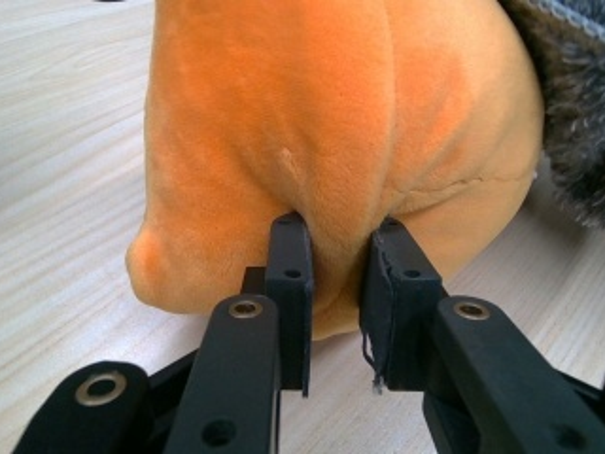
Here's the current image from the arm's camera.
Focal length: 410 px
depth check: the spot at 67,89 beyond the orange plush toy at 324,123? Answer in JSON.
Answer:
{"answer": true}
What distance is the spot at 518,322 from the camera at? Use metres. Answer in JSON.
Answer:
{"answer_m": 0.165}
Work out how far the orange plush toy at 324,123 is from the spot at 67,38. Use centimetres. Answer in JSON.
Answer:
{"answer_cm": 25.4}
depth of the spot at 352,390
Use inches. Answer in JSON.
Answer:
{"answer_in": 5.6}
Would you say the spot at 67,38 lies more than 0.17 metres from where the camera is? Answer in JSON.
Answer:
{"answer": true}
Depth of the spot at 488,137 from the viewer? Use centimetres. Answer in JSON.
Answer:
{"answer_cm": 11.5}
